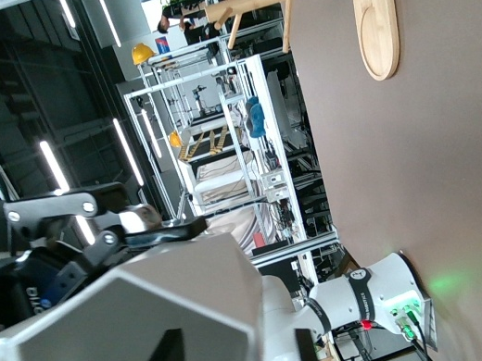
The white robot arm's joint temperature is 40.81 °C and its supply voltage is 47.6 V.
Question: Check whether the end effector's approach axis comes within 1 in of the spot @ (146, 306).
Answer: no

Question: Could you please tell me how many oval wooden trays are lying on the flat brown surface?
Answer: Just one.

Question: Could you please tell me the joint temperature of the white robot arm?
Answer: The joint temperature of the white robot arm is 40.81 °C.

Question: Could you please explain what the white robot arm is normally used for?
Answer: It is normally used to move, pick up and handle objects automatically.

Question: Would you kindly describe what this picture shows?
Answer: It is a sideways view of a workshop or lab, with a robot gripper in the foreground, a brown tabletop with a wooden item on it, a white robot arm with a green light, and metal framing behind.

